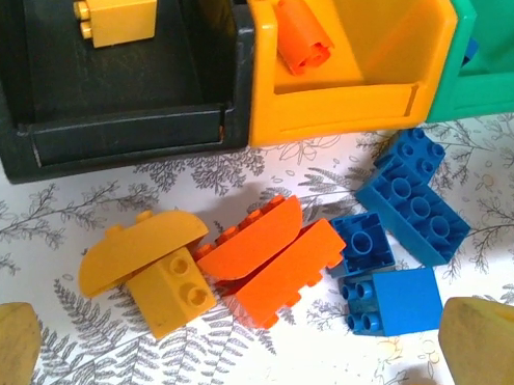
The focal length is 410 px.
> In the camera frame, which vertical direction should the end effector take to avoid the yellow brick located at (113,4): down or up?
Down
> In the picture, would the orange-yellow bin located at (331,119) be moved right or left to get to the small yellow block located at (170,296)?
Left
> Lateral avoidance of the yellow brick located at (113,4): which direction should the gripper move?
Right
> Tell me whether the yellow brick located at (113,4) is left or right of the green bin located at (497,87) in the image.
Left
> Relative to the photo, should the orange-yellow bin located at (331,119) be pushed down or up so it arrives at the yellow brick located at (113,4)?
Up
